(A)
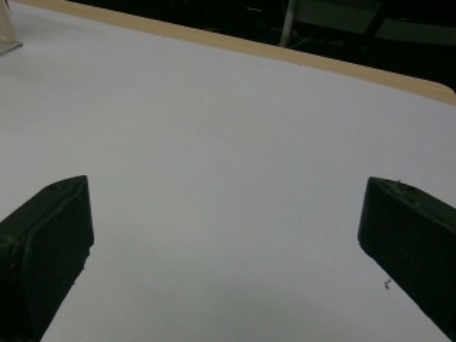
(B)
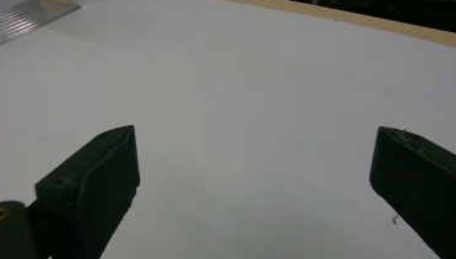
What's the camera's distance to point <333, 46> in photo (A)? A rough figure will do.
roughly 1.96 meters

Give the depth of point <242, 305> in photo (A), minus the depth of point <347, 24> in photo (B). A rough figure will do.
-0.17 meters

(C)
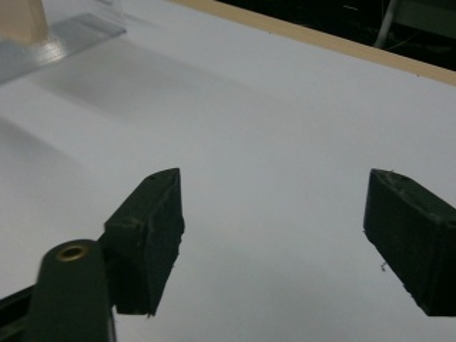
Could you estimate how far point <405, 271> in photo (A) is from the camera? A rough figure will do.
roughly 0.08 meters

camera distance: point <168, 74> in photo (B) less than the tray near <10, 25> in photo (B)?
yes

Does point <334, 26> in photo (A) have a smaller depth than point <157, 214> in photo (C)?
no

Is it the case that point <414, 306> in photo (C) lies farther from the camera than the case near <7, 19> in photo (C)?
no

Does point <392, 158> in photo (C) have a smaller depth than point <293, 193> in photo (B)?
no

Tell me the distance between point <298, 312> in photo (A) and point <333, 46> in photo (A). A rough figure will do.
roughly 2.05 meters

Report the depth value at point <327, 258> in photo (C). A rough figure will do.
roughly 0.20 meters

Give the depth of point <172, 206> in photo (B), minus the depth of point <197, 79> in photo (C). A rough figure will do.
-0.16 meters

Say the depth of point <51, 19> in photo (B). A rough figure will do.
roughly 0.37 meters

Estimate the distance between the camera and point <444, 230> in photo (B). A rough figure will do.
roughly 0.07 meters

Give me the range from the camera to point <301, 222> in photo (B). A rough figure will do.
roughly 0.18 meters

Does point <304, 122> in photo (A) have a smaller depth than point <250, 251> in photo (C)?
no

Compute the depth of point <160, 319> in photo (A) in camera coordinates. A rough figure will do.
roughly 0.18 meters

